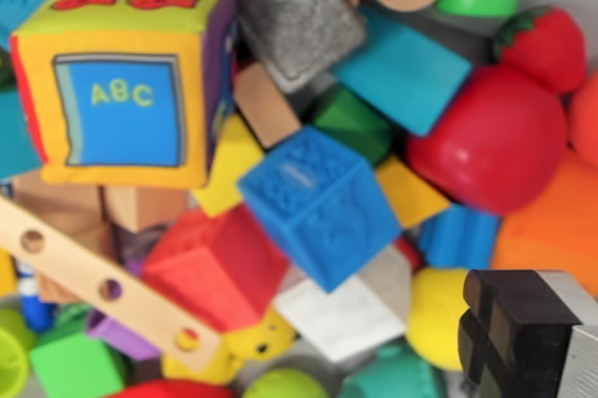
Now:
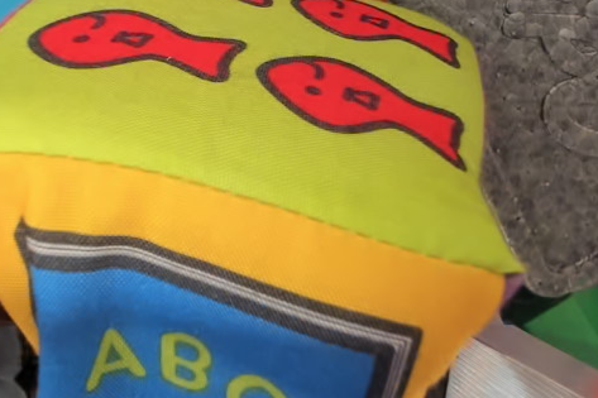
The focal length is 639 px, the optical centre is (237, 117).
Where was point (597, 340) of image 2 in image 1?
[353, 124]
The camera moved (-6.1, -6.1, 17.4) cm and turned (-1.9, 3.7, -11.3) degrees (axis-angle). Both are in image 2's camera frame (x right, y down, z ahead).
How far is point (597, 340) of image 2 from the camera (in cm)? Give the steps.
Same point in image 1: (353, 124)
Lens distortion: small
Corrected for the turn = (353, 124) rotated by (1.9, -3.7, 11.3) degrees = (310, 121)
Disparity in x = 310 - 597 = -287 px
Pixels from centre = 310 - 237 = 73 px
Depth = (focal length * move right - pixels from centre * move ahead) / disparity = (639 * (-6.1) - 73 * 17.4) / (-287) = (-3897.9 - 1270.2) / (-287) = -5168.1 / (-287) = 18.0 cm
